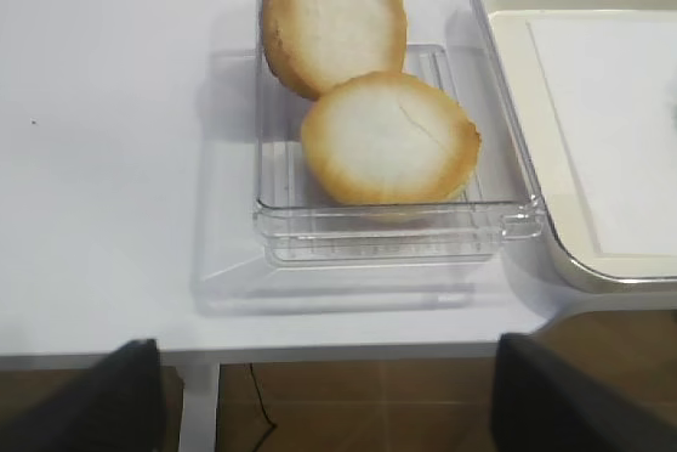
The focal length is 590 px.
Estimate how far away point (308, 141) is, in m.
0.318
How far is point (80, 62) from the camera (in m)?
0.395
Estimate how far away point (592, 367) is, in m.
1.206
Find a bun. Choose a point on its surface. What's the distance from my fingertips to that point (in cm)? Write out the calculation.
Where the fingertips would meet: at (328, 401), depth ≈ 12.1 cm
Bun: at (387, 140), depth ≈ 31.5 cm
Forward = object depth - fingertip depth = 31.5 - 12.1 = 19.4 cm
Right of the fingertips ≈ 3.3 cm
Down from the fingertips ≈ -9.3 cm
Straight-line distance = √(forward² + right² + down²) = √(19.4² + 3.3² + (-9.3)²) = 21.8 cm
